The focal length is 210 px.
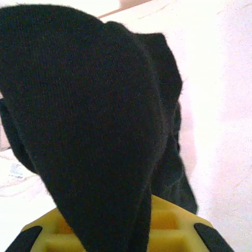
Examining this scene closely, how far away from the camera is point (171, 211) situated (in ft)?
0.236

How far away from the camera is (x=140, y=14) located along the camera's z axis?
36.4 centimetres

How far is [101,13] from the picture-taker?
0.376 metres

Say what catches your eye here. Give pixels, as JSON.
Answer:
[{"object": "black t-shirt", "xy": [83, 131]}]

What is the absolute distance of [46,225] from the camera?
0.063m

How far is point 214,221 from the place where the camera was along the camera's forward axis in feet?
0.890

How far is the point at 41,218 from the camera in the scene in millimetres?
67

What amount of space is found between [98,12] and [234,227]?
1.310ft

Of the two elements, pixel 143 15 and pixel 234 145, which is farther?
pixel 143 15

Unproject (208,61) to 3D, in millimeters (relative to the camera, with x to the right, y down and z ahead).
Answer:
(126, -99, 320)

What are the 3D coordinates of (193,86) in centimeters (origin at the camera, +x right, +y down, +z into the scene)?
(10.2, -6.1, 31.7)

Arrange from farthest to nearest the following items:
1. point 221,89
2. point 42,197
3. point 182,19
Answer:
point 182,19 > point 221,89 > point 42,197

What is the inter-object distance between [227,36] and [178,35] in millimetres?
73

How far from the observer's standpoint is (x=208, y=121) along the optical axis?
30.1 centimetres

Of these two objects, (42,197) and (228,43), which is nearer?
(42,197)

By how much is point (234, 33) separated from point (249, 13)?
0.040 m

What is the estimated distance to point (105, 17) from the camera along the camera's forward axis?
0.380 m

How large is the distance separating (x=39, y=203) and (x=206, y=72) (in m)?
0.304
